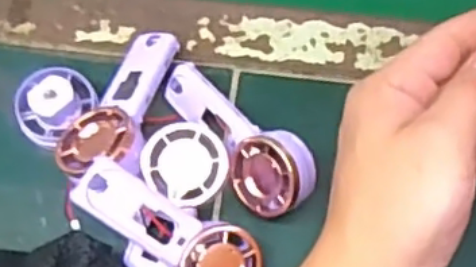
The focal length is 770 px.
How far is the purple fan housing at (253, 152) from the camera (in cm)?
38.7
